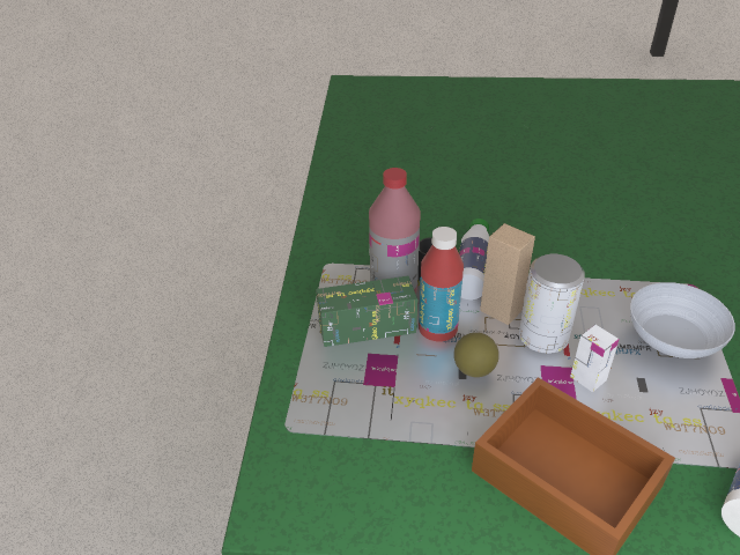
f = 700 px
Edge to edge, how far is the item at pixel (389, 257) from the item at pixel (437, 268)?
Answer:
About 39 millimeters.
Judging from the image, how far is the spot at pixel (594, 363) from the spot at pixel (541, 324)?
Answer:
About 82 millimeters.
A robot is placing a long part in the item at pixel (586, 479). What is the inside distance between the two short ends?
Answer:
About 151 millimeters.
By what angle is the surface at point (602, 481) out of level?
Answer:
About 0 degrees.
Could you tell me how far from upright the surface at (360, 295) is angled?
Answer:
About 90 degrees.
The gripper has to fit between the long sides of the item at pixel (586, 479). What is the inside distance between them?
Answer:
About 108 millimeters.
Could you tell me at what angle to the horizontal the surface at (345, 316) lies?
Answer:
About 89 degrees.
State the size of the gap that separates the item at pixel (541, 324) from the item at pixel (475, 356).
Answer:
About 53 millimeters.
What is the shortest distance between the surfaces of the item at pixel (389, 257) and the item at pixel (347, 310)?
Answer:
About 13 millimeters.
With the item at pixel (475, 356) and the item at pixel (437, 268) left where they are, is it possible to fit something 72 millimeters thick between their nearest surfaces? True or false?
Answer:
False.
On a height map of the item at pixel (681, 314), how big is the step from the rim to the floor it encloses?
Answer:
About 37 millimeters.
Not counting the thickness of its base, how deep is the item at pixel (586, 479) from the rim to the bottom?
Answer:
About 44 millimeters.
